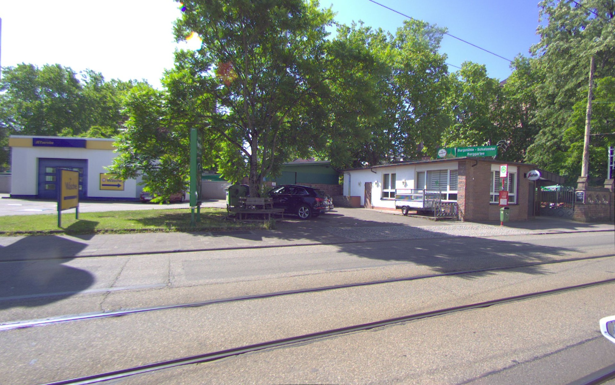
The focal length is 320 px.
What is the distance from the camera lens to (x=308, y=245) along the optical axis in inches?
330

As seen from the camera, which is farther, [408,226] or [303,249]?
[408,226]

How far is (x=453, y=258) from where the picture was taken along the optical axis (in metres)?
7.19

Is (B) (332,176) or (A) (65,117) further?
(A) (65,117)

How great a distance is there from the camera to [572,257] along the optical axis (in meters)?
7.79

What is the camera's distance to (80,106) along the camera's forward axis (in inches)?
1739

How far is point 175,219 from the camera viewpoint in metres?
11.2

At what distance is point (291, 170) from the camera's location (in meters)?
28.2

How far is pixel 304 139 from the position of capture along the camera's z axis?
1644 cm

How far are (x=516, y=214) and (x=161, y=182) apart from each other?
2030 cm

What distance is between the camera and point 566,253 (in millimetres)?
7990

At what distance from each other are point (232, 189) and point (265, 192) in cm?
564

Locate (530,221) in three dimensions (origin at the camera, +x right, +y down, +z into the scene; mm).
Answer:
(11692, 1380, 16703)

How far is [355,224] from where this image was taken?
12.9 m

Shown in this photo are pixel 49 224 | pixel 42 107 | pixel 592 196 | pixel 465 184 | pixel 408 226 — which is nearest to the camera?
pixel 49 224

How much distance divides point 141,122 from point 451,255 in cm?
1124

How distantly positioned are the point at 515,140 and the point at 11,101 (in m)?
75.2

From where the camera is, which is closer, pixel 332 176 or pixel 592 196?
pixel 592 196

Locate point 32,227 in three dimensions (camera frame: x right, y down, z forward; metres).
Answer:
(-7.70, 0.87, 8.76)

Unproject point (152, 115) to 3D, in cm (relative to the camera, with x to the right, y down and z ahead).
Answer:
(-610, -295, 1220)

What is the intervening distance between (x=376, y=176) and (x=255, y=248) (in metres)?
18.2

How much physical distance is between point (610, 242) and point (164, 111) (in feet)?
55.6

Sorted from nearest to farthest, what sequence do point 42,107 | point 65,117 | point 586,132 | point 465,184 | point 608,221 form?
point 465,184
point 608,221
point 586,132
point 42,107
point 65,117
